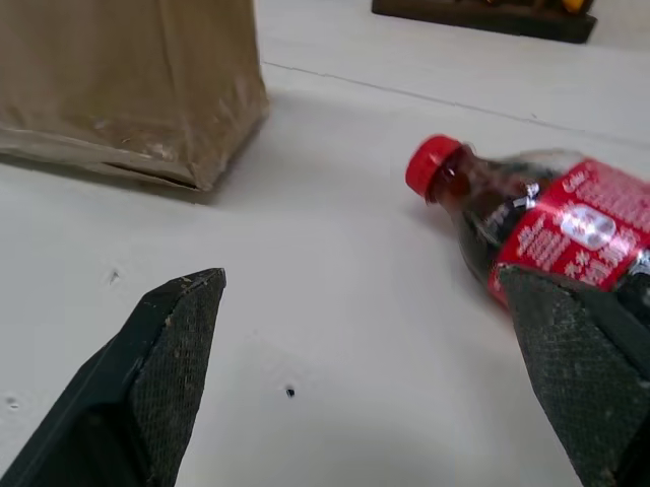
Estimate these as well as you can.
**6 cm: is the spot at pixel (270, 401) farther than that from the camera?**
Yes.

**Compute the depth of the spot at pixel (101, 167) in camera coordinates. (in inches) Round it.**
8 in.

